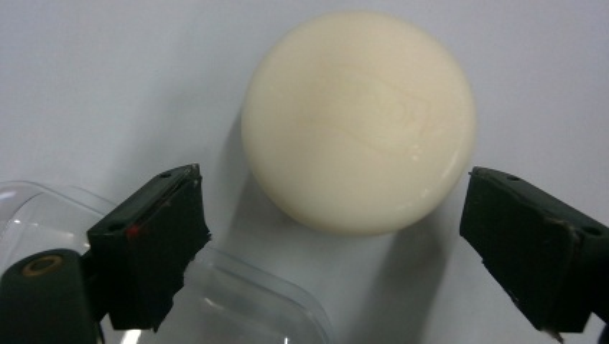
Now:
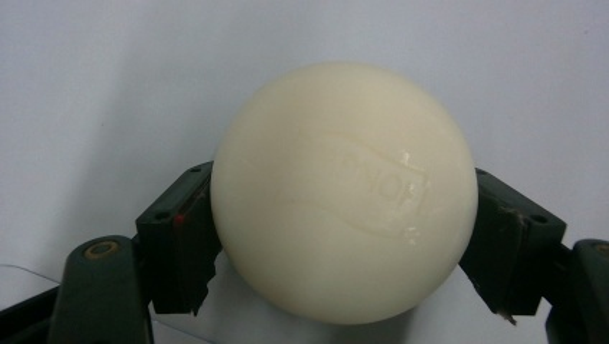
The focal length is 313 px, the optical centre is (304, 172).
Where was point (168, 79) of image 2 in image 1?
[211, 35]
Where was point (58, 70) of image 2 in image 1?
[118, 26]
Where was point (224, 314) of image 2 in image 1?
[250, 242]
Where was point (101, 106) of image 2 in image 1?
[152, 57]
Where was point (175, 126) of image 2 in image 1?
[215, 75]
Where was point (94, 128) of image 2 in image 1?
[145, 75]
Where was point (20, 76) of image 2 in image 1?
[87, 31]
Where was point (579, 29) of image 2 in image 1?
out of view
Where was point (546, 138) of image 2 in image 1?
[559, 94]
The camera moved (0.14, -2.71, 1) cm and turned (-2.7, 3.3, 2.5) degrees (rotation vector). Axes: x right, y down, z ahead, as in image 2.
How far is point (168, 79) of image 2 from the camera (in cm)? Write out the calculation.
Match in image 1: (211, 35)
Lens distortion: small
With the camera's turn undone = (211, 35) rotated by (2.7, -3.3, -2.5) degrees = (182, 19)
Shift in y = 19 - 79 = -60 px
Pixels from centre = 19 - 172 = -153 px
Depth = (focal length * move down - pixels from centre * move ahead) / shift = (313 * (-2.71) - (-153) * 1) / (-60) = (-848.23 - (-153)) / (-60) = -695.23 / (-60) = 11.6 cm
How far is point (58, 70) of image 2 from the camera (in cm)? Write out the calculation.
Match in image 1: (118, 26)
Lens distortion: small
With the camera's turn undone = (118, 26) rotated by (2.7, -3.3, -2.5) degrees = (81, 11)
Shift in y = 11 - 70 = -59 px
Pixels from centre = 11 - 172 = -161 px
Depth = (focal length * move down - pixels from centre * move ahead) / shift = (313 * (-2.71) - (-161) * 1) / (-59) = (-848.23 - (-161)) / (-59) = -687.23 / (-59) = 11.6 cm
